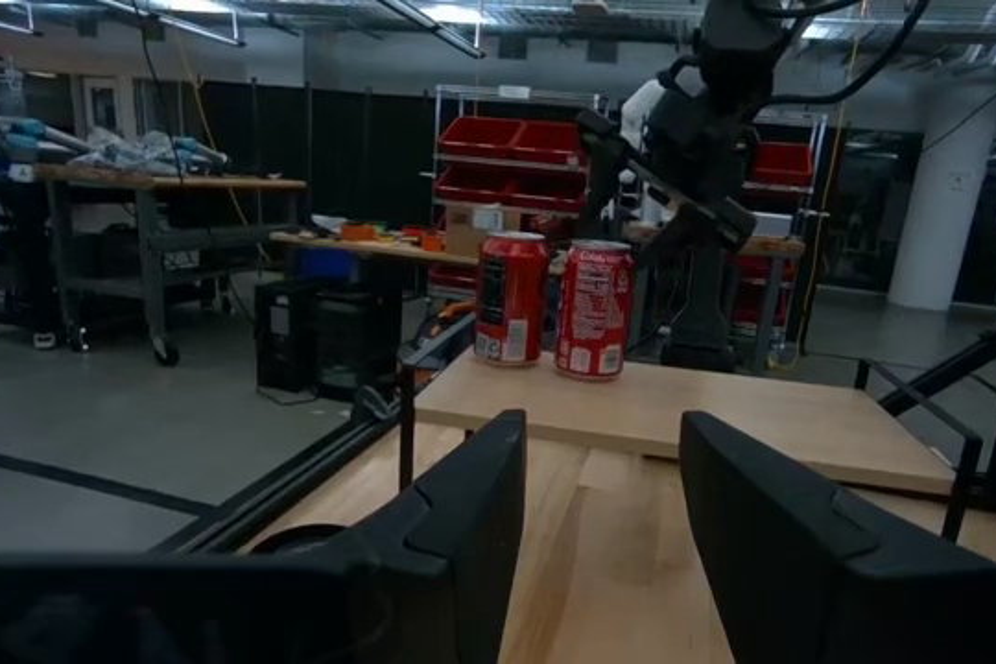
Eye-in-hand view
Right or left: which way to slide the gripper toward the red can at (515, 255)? Left, I think.
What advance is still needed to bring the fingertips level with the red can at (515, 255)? About 0.437 metres.
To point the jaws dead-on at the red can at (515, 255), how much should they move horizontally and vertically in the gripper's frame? It's 0.046 metres to the left and 0.060 metres down.
